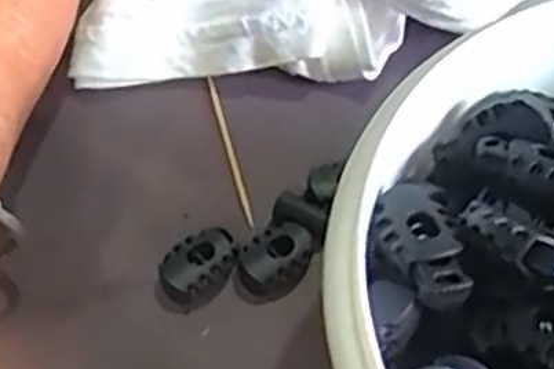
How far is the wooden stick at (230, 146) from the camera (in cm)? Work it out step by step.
Opposite edges: (209, 77), (251, 229)
Physical span ≈ 5.1 cm
Span in the image = √((251 − 209)² + (229 − 77)²) = 158 px
Focal length ≈ 860 px
Distance from the camera = focal length × physical span / span in the image = 860 × 5.1 / 158 = 27.8 cm
